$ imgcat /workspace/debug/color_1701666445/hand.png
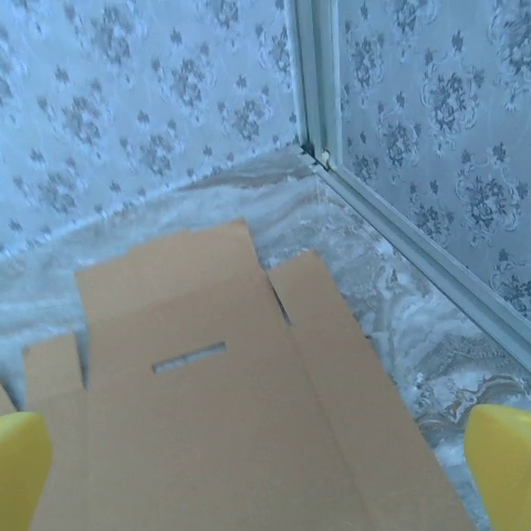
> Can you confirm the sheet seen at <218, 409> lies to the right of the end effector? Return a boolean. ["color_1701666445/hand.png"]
false
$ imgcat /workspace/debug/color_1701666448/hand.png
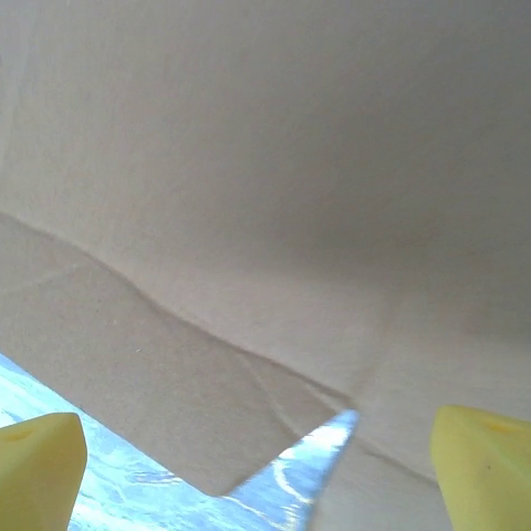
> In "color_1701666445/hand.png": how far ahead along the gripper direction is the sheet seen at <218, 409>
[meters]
0.159 metres ahead.
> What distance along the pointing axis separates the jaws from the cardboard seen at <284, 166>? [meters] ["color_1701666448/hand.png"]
That'd be 0.066 metres.
